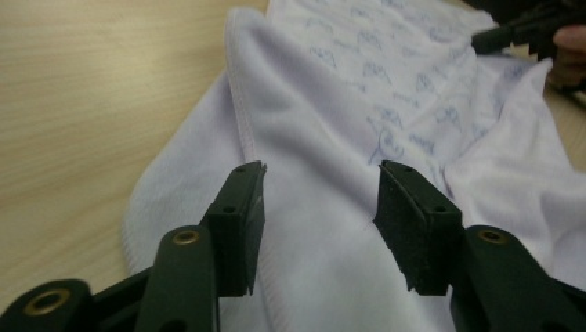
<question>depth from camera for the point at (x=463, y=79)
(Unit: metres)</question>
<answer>Roughly 0.312 m from the viewpoint.</answer>
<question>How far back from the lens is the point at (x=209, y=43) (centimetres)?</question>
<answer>22.9 cm.</answer>
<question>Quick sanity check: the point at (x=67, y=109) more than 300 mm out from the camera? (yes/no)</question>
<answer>No</answer>
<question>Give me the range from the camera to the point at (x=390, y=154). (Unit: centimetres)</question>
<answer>Approximately 20.1 cm.</answer>
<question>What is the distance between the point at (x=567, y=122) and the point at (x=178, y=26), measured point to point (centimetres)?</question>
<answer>I'd say 41.5 cm.</answer>
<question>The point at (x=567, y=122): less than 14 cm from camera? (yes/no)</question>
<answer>No</answer>
